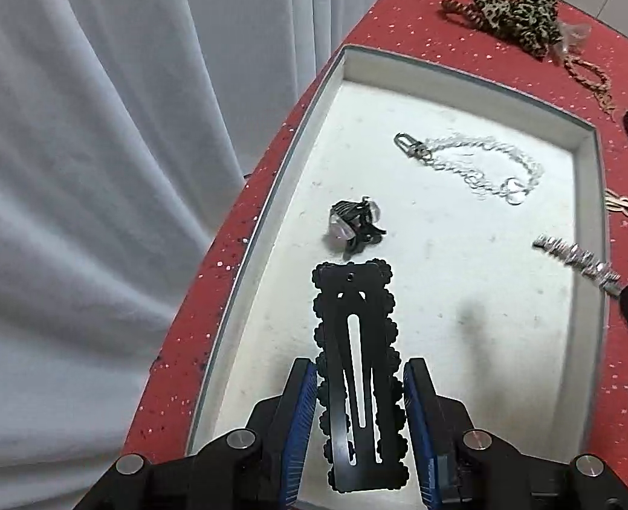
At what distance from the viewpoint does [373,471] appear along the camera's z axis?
0.351 feet

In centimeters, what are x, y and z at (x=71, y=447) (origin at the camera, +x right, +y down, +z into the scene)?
(-36.1, 26.5, 40.1)

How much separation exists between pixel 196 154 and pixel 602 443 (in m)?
0.58

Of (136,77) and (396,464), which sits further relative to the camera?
(136,77)

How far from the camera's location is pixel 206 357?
8.30 inches

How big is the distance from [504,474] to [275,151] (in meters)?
0.24

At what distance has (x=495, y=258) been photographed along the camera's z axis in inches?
8.49

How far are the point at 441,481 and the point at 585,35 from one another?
45.2 centimetres

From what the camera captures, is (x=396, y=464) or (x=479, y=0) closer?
(x=396, y=464)

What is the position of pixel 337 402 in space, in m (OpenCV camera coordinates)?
(0.007, 0.049, 0.116)

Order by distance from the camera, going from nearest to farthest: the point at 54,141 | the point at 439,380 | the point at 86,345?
the point at 439,380, the point at 54,141, the point at 86,345

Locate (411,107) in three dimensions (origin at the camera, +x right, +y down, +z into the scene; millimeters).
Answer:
(71, -113, 261)

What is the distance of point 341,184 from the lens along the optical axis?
0.788 ft

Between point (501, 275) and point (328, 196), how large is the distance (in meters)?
0.12

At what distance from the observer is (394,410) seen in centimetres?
11.3

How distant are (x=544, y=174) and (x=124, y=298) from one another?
540 mm

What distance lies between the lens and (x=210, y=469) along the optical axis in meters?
0.07

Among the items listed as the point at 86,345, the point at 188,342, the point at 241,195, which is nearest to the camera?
the point at 188,342

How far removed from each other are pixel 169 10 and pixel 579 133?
402 millimetres

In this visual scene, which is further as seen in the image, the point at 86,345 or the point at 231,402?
the point at 86,345

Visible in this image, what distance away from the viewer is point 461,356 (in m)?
0.20

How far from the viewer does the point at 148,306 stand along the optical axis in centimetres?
58.0

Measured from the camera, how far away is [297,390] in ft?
0.33
